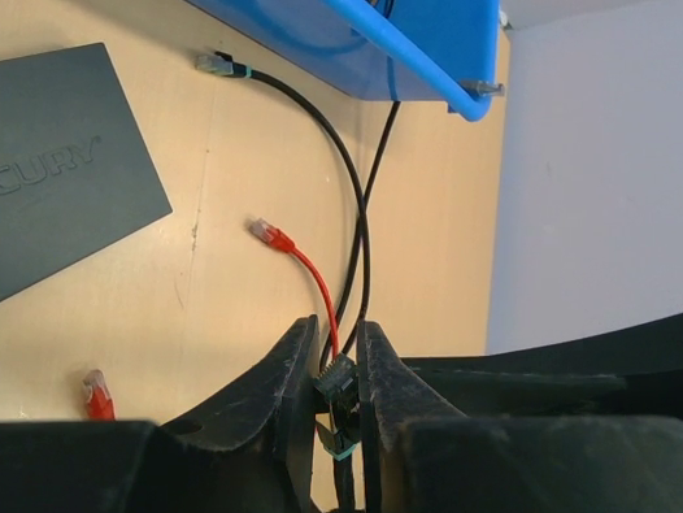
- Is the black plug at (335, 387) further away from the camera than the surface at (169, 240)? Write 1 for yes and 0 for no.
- 0
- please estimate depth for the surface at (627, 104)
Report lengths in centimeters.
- 76.7 centimeters
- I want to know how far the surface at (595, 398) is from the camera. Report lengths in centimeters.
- 16.0 centimeters
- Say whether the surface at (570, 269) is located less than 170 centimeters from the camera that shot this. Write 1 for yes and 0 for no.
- 1
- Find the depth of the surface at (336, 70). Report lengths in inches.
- 16.5 inches
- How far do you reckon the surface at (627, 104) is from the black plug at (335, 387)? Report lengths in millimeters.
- 809 millimeters
